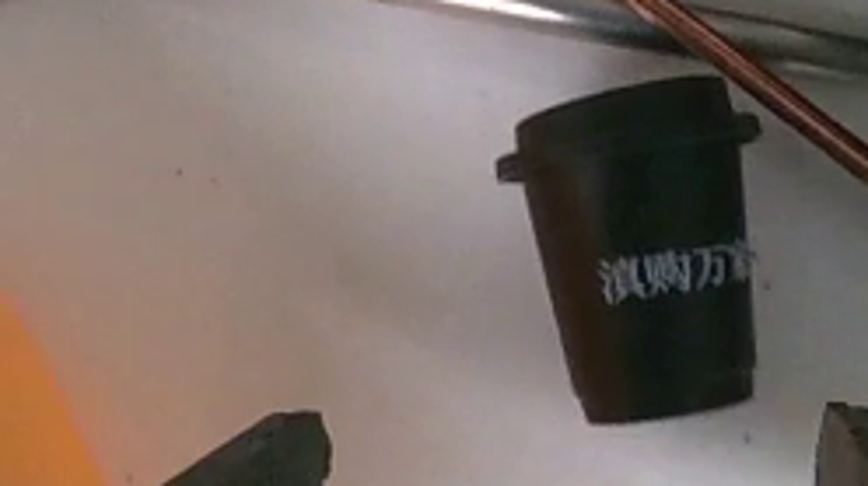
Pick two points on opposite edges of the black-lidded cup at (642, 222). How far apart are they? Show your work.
Real size ≈ 4.3 cm
Endpoints: (616, 93), (681, 415)
Size in pixels = √((681 − 616)² + (415 − 93)²) = 328 px
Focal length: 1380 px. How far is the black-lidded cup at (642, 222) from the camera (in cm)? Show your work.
Distance from the camera = focal length × real size ÷ size in pixels = 1380 × 4.3 ÷ 328 = 18.1 cm
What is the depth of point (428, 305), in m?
0.206
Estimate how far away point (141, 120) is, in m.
0.217
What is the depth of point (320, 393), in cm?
20.6
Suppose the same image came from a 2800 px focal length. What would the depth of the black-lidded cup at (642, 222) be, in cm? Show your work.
Distance from the camera = focal length × real size ÷ size in pixels = 2800 × 4.3 ÷ 328 = 36.7 cm
